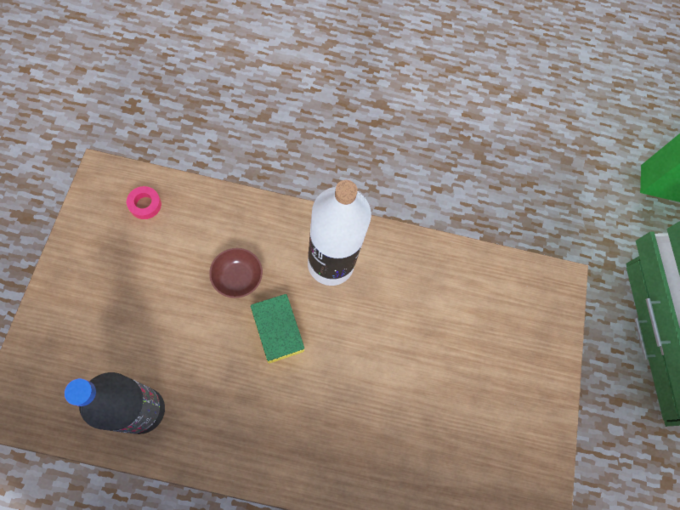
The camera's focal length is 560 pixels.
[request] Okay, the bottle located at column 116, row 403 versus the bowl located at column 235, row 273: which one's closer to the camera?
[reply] bottle
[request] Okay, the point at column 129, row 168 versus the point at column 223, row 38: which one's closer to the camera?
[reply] point at column 129, row 168
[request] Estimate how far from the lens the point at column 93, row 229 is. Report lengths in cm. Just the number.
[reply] 103.8
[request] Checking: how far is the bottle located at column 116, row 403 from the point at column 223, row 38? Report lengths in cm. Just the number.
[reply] 162.4
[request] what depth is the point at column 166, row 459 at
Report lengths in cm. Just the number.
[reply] 91.9
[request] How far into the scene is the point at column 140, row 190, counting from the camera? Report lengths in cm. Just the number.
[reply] 105.1
